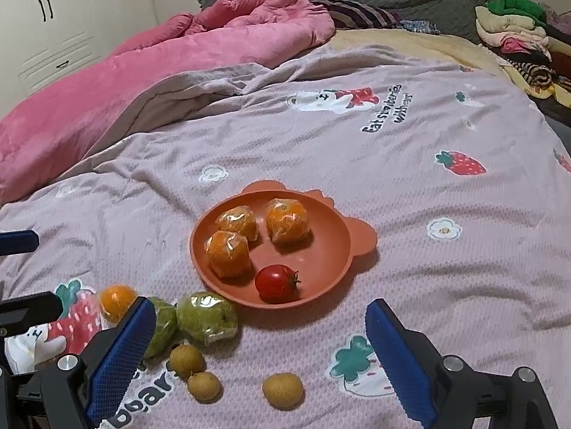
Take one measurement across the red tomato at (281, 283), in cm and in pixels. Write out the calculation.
Actual size ≈ 3.5 cm
Edge pixels: (255, 287), (299, 281)
Size in the image = √((299 - 255)² + (287 - 281)²) = 44 px
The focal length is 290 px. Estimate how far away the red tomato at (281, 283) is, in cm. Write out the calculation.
Distance from the camera = focal length × actual size / size in the image = 290 × 3.5 / 44 = 23.1 cm
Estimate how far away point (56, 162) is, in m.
0.416
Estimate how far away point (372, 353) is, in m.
0.183
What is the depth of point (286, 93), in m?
0.512
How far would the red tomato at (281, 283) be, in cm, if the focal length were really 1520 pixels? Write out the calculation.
Distance from the camera = focal length × actual size / size in the image = 1520 × 3.5 / 44 = 120.9 cm
